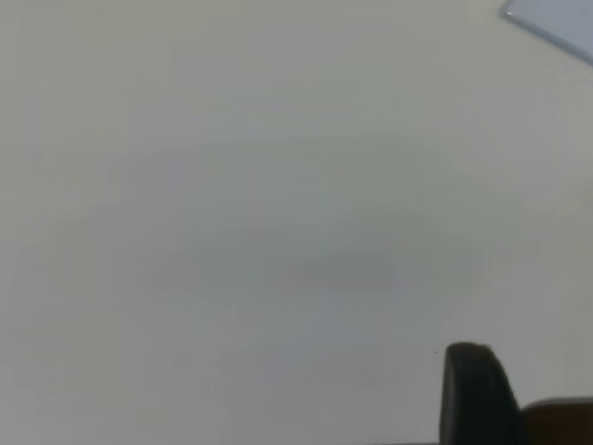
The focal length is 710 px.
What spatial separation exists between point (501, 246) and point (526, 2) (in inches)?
8.78

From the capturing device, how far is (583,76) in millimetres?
552

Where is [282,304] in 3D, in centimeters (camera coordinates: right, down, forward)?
(-1.0, 5.7, 49.2)

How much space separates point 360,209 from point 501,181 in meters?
0.11

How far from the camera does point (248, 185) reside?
1.757 ft

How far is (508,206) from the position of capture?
1.677ft

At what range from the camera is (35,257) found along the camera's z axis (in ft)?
1.72

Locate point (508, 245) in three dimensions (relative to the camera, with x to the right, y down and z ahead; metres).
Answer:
(0.150, 0.016, 0.498)

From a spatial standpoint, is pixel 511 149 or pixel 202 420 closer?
pixel 202 420

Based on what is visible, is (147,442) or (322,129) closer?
(147,442)

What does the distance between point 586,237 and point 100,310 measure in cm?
34.4

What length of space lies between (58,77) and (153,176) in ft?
0.42

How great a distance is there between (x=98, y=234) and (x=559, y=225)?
33.3 centimetres

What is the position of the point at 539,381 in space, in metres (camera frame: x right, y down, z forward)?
(0.157, 0.103, 0.455)

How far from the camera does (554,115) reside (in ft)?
1.77

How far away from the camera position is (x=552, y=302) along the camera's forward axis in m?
0.48

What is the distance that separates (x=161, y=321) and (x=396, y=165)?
0.673 feet

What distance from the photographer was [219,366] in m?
0.48

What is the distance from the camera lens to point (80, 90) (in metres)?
0.58

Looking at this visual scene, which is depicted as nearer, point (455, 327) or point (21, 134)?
point (455, 327)

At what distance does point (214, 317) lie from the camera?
0.49 m
